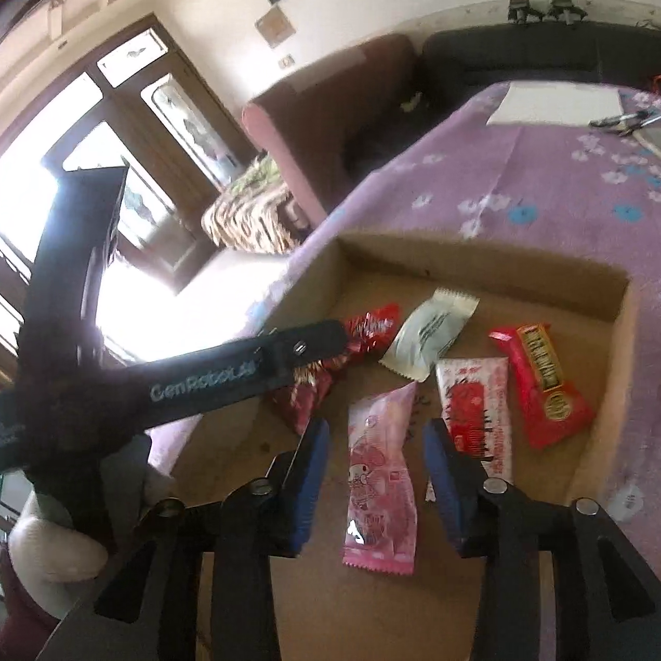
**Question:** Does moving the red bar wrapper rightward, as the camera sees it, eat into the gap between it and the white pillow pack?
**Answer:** No

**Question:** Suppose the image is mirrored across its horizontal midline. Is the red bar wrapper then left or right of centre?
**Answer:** Right

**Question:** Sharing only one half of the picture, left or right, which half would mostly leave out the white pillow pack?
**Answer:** Left

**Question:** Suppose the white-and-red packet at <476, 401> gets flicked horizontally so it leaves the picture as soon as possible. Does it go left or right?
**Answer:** Right

